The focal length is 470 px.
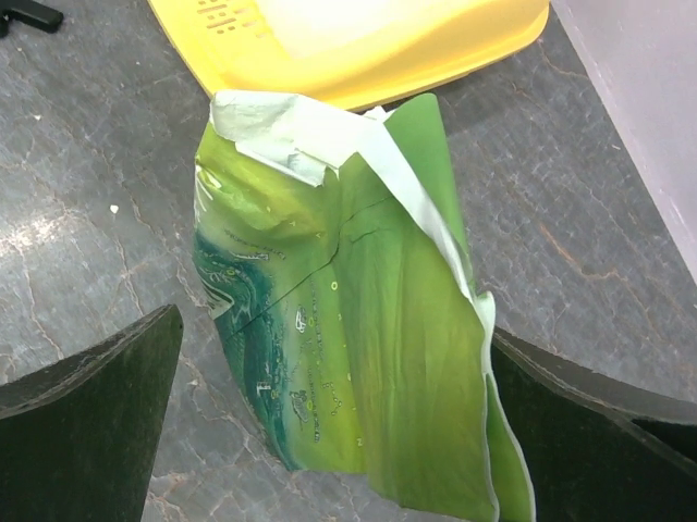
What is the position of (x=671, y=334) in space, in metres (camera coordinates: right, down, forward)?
(0.361, 0.083, 0.546)

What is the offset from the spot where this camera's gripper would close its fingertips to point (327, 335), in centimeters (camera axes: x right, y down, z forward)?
(0.1, 1.8, 7.4)

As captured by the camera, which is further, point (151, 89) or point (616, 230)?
point (616, 230)

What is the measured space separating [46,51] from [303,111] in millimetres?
302

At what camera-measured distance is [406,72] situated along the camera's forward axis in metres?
0.382

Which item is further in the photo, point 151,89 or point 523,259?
point 523,259

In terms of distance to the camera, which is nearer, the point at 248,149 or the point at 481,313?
the point at 481,313

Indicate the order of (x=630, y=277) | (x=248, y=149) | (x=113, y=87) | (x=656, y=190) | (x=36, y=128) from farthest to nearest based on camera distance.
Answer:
(x=656, y=190)
(x=630, y=277)
(x=113, y=87)
(x=36, y=128)
(x=248, y=149)

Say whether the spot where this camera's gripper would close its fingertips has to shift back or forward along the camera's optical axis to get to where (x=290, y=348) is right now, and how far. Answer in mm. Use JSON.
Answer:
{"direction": "forward", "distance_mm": 100}

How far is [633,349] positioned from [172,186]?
50.3 centimetres

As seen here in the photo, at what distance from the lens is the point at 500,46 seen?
42.8 centimetres

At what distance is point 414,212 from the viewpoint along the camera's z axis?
0.129m

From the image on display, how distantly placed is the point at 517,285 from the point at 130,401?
446 mm

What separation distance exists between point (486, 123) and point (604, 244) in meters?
0.190

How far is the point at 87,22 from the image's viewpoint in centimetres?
39.8

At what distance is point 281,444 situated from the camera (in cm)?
26.0

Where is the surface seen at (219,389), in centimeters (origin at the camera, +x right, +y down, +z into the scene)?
(-10.6, 10.6, 37.9)

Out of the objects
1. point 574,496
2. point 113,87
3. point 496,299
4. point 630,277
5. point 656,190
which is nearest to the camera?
point 574,496

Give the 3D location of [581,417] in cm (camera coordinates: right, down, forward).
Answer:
(3.7, 2.5, 7.7)

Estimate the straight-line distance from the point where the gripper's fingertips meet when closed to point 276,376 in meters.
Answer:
0.126

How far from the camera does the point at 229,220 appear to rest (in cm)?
23.4

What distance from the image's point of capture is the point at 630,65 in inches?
21.69

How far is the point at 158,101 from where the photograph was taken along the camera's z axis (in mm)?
405

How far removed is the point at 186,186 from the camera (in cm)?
40.0

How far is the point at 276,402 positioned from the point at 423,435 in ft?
0.487

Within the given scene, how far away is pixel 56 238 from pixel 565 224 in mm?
500

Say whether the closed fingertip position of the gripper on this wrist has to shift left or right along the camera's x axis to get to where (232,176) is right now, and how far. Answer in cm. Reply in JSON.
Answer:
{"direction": "left", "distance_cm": 4.2}
